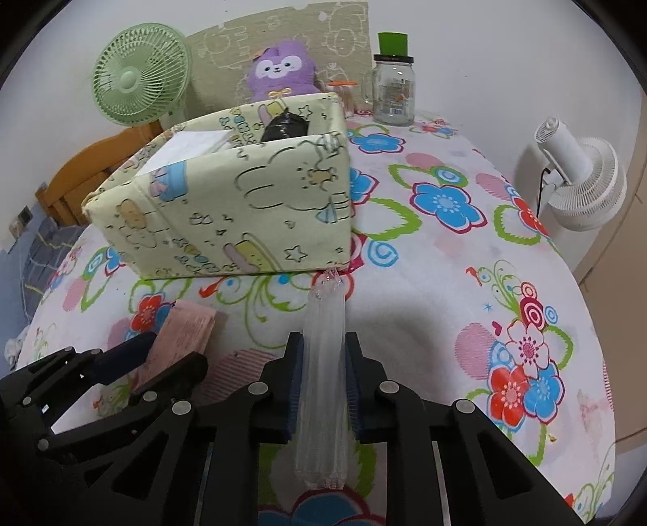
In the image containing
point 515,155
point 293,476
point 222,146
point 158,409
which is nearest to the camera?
point 158,409

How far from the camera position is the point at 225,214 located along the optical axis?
0.13 metres

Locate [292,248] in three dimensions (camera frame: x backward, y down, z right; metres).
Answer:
(-0.152, -0.018, -0.018)

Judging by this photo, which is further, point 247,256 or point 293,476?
point 247,256

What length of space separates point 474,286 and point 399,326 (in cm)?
6.7

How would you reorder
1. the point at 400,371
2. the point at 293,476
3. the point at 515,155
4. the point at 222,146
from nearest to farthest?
the point at 293,476 < the point at 400,371 < the point at 222,146 < the point at 515,155

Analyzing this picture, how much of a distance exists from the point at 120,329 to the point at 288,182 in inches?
7.45

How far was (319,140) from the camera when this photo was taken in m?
0.10

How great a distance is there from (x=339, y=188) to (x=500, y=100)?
63.4cm

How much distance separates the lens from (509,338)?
0.13 meters

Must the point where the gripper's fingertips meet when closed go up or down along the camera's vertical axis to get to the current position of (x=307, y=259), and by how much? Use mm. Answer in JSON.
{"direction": "up", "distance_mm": 48}

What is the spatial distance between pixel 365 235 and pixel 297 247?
68 millimetres

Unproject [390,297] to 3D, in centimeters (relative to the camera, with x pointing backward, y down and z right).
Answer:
(-15.8, 1.3, 4.5)

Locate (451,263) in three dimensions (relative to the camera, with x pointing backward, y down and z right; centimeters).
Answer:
(-17.0, -1.1, 9.8)

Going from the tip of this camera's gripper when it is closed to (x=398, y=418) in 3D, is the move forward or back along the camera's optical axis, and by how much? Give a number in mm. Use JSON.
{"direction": "back", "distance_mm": 68}

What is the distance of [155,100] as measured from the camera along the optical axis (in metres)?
0.28

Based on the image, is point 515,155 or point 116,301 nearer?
point 116,301

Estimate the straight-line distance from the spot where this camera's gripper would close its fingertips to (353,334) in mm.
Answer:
22

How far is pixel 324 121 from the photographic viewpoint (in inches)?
8.37

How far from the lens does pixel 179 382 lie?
0.10 metres

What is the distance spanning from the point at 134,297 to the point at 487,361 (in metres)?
0.28

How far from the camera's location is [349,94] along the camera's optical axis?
15.07 inches

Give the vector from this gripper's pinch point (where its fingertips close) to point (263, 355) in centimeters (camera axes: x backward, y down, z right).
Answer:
(-1.3, 1.0, -3.6)

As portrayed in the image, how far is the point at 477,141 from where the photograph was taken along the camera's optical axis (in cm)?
47.9

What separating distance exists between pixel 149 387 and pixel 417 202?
9.79 inches

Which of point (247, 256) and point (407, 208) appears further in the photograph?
point (407, 208)

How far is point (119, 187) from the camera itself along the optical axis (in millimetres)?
110
